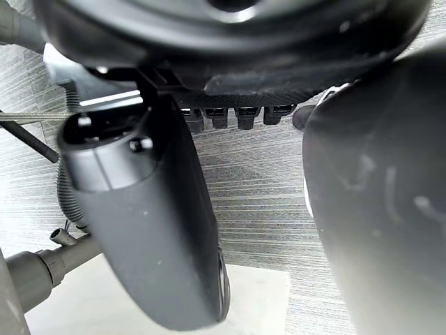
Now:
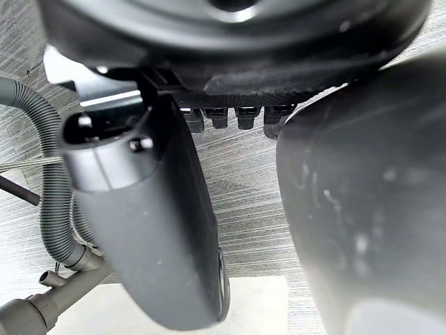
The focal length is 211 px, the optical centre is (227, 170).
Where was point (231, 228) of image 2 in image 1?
[241, 216]
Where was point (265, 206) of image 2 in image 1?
[280, 199]
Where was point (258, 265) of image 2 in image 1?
[262, 257]
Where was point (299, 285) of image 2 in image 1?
[302, 283]
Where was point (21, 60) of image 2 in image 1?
hidden
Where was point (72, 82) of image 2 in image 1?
on the gripper
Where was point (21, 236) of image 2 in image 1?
[35, 194]
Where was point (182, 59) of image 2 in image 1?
on the gripper
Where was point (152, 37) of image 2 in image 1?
on the gripper
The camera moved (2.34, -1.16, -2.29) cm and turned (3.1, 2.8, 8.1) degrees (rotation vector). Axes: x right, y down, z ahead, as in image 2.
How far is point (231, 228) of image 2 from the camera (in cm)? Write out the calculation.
In image 1: (241, 216)
Lens distortion: small
Corrected for the turn = (241, 216) rotated by (-3.1, -2.8, -8.1) degrees = (238, 226)
Disparity in x = 238 - 231 = 7 px, too small to triangulate
Depth ~ 74.5 cm
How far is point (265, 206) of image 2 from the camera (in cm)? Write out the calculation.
In image 1: (280, 199)
Lens distortion: small
Corrected for the turn = (280, 199) rotated by (-3.1, -2.8, -8.1) degrees = (274, 203)
Disparity in x = 274 - 265 = 9 px, too small to triangulate
Depth ~ 70.3 cm
